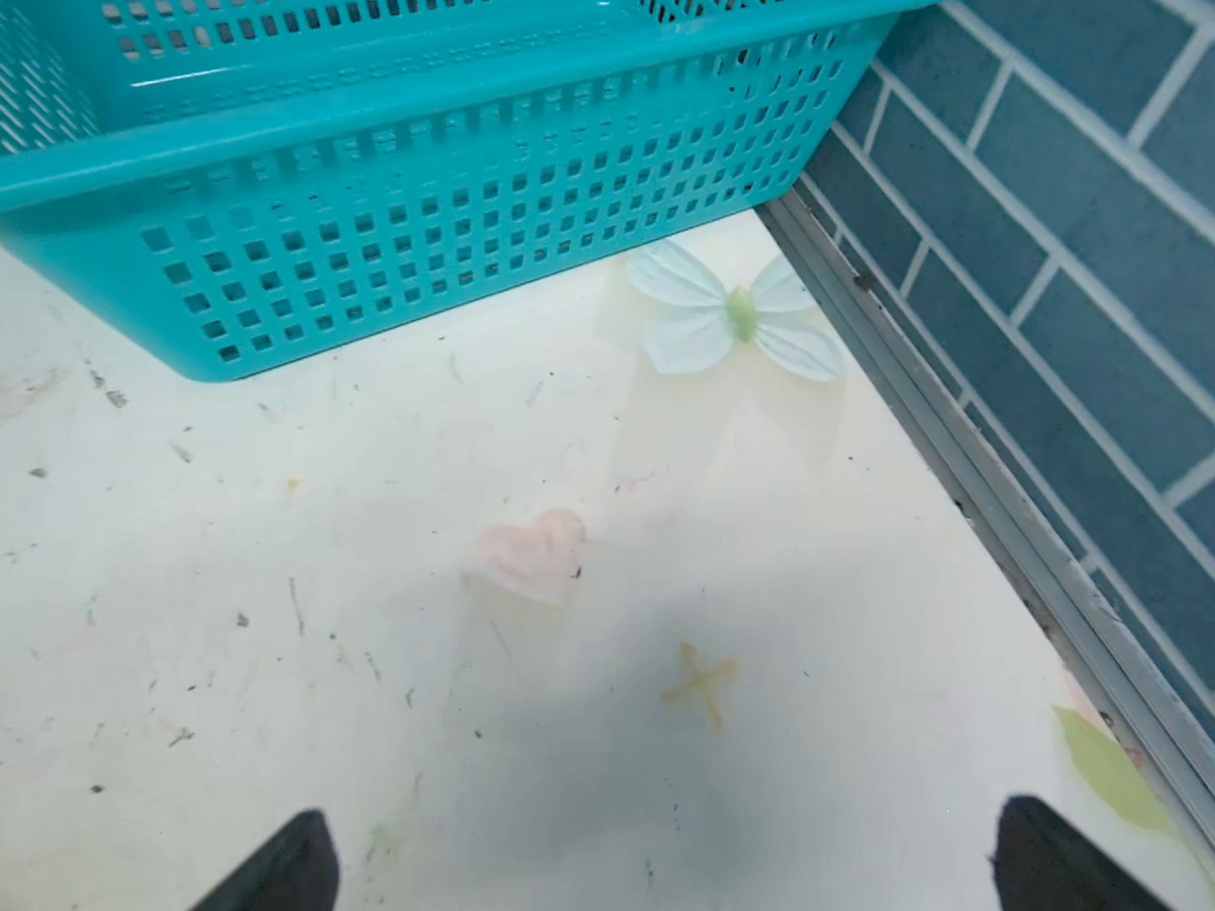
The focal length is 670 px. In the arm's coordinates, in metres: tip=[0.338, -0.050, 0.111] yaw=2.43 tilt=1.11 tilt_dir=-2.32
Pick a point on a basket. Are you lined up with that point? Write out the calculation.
Basket: at (409, 144)
Where the gripper would land if lowered straight down: (617, 899)
Gap right in the picture: about -0.071 m
Gap up in the picture: about 0.163 m
Picture right, in the arm's axes = (cos(yaw), sin(yaw)) = (cos(2.43), sin(2.43)) = (-0.757, 0.653)
Picture up, in the arm's axes = (-sin(yaw), cos(yaw)) = (-0.653, -0.757)
Move = gap right * picture right + gap up * picture up = -0.071 * (-0.757, 0.653) + 0.163 * (-0.653, -0.757) = (-0.053, -0.170) m
New position = tip + move = (0.338, -0.050) + (-0.053, -0.170) = (0.285, -0.220) m
Length of the move = sqrt((-0.053)^2 + (-0.170)^2) = 0.178 m
Lined up (within 0.02 m)? 0.178 >= 0.02, so no
